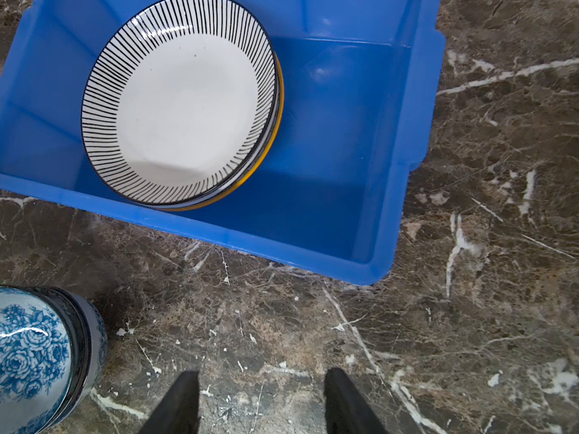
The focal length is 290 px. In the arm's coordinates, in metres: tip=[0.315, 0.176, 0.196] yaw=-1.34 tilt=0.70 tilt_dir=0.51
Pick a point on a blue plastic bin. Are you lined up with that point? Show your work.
Blue plastic bin: pixel (314, 211)
Going straight down, the gripper lands at: (304, 319)
Gap right in the image ≈ 0.015 m
Gap up in the image ≈ 0.097 m
Image right, in the arm's axes = (cos(yaw), sin(yaw)) = (cos(-1.34), sin(-1.34)) = (0.229, -0.973)
Image up, in the arm's axes = (-sin(yaw), cos(yaw)) = (0.973, 0.229)
Move = gap right × image right + gap up × image up = 0.015 × (0.229, -0.973) + 0.097 × (0.973, 0.229) = (0.098, 0.008) m
Goal = tip + move = (0.315, 0.176) + (0.098, 0.008) = (0.413, 0.184) m
Distance to move = √(0.098² + 0.008²) = 0.098 m
Lined up (within 0.02 m)? 0.098 ≥ 0.02, so no
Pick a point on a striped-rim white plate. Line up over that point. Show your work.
Striped-rim white plate: pixel (181, 93)
Going straight down, the gripper lands at: (304, 319)
Gap right in the image ≈ -0.120 m
Gap up in the image ≈ 0.221 m
Image right, in the arm's axes = (cos(yaw), sin(yaw)) = (cos(-1.34), sin(-1.34)) = (0.229, -0.973)
Image up, in the arm's axes = (-sin(yaw), cos(yaw)) = (0.973, 0.229)
Move = gap right × image right + gap up × image up = -0.120 × (0.229, -0.973) + 0.221 × (0.973, 0.229) = (0.188, 0.167) m
Goal = tip + move = (0.315, 0.176) + (0.188, 0.167) = (0.503, 0.343) m
Distance to move = √(0.188² + 0.167²) = 0.251 m
Lined up already (within 0.02 m)? 0.251 ≥ 0.02, so no
